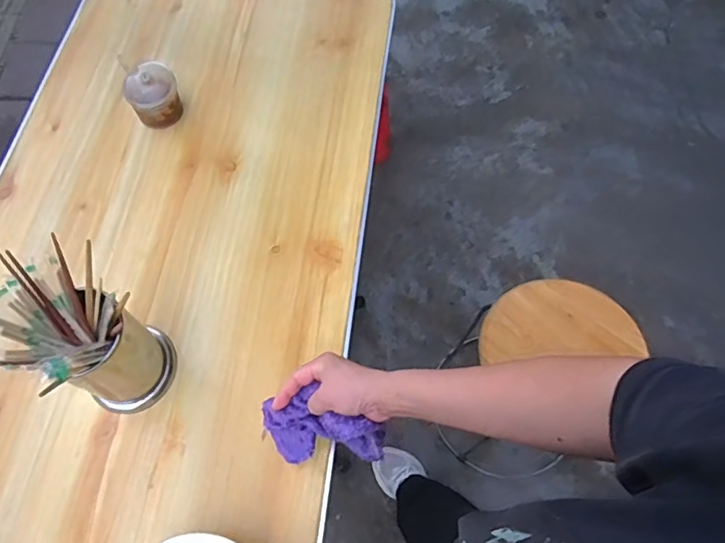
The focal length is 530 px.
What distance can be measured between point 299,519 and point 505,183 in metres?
1.290

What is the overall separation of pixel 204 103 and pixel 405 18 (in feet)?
4.400

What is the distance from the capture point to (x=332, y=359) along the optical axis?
55.2cm

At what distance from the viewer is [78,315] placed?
55.6cm

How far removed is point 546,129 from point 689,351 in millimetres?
769

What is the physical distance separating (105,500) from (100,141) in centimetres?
54.4

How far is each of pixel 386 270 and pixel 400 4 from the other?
43.49 inches

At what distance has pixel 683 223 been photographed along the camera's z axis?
1.637m

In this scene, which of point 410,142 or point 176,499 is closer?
point 176,499

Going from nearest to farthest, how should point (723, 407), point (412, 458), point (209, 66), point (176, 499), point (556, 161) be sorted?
1. point (723, 407)
2. point (176, 499)
3. point (209, 66)
4. point (412, 458)
5. point (556, 161)

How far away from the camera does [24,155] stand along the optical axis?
0.811 meters

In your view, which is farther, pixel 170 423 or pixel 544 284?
pixel 544 284

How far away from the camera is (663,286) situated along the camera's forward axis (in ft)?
4.848

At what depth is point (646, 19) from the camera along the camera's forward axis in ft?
6.402

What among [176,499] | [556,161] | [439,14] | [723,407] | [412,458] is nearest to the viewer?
[723,407]

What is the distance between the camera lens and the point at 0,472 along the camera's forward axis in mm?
611

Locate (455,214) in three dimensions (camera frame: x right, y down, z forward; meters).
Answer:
(0.275, -0.171, 1.608)

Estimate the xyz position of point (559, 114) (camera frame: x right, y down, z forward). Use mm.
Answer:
(639, -513, 1789)

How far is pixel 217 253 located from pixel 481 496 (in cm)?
91.3

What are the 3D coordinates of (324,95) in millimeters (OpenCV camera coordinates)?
(-65, -293, 877)

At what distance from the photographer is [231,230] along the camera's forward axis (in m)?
0.757

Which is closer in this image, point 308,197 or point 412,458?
point 308,197

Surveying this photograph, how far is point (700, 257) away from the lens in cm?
159.3
